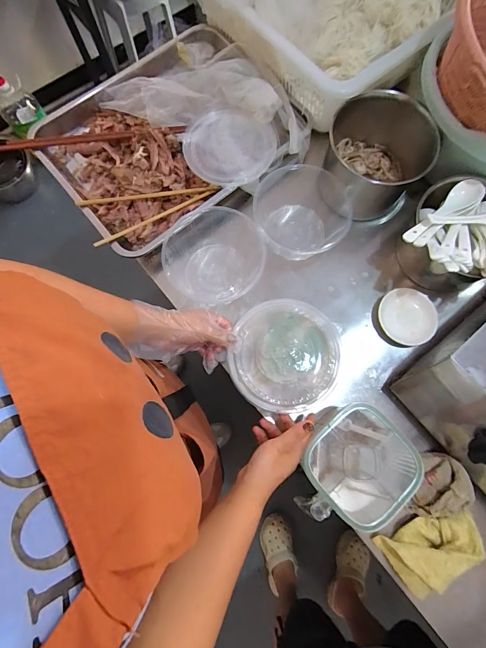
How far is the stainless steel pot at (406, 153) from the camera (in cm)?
56.9
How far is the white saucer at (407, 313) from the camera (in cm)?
55.0
